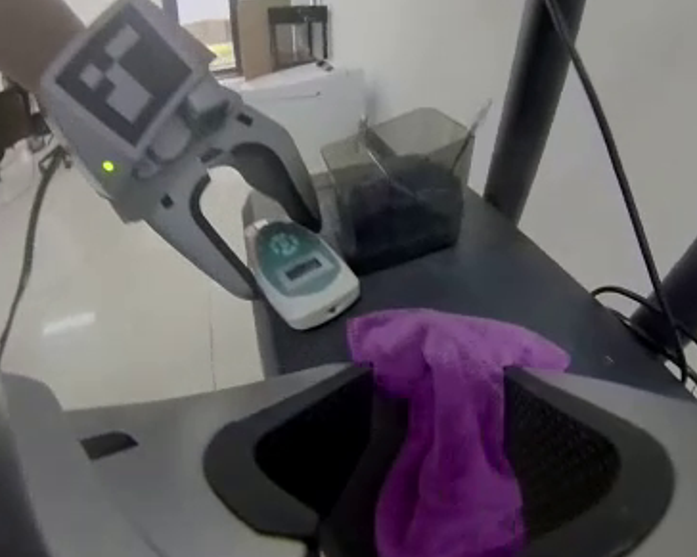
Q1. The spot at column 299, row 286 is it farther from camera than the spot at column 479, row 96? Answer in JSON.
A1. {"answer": false}

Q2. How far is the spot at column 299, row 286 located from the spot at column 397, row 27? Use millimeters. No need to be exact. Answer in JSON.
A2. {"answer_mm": 1512}

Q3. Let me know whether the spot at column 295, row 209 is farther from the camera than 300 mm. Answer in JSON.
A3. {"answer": false}

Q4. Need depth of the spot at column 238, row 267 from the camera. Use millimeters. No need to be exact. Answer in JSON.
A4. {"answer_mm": 202}

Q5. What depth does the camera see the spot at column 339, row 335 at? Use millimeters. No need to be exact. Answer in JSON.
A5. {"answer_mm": 198}

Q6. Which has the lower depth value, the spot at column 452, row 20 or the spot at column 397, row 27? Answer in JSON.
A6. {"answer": "spot at column 452, row 20"}

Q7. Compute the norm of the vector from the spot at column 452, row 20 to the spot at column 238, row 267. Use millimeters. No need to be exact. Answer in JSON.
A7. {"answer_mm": 1125}

